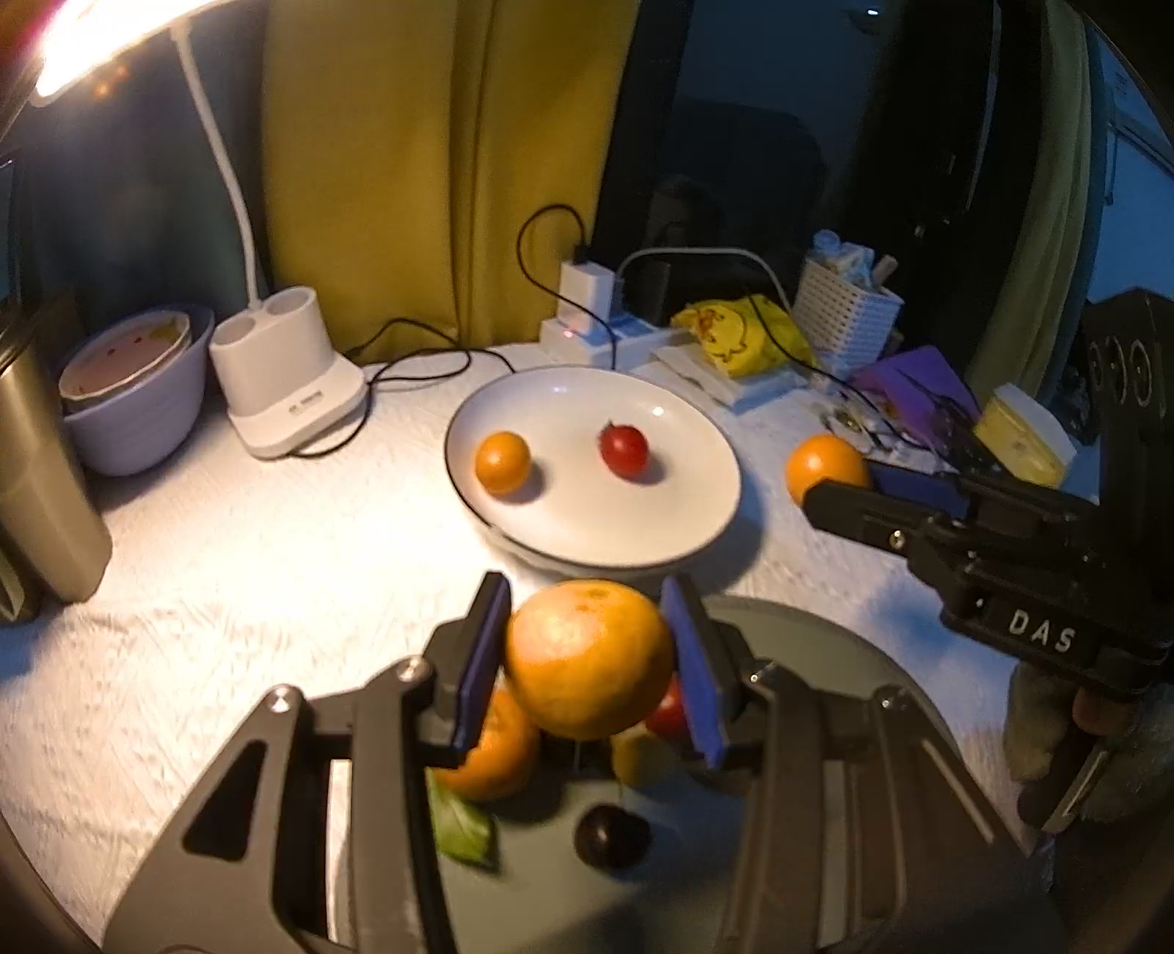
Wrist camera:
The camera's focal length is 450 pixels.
How far from the red cherry tomato at <621, 445> is the green leaf at <462, 829>? Measure in mm. A rough figure will do. Leave out the unit. -> 217
Before I do anything, I need to know how wide the red cherry tomato at <621, 445> is. Measure in mm. A rough figure will do. Leave out the unit. -> 35
Depth-wise, which is further back, the green leaf at <462, 829> or the red cherry tomato at <621, 445>? -> red cherry tomato
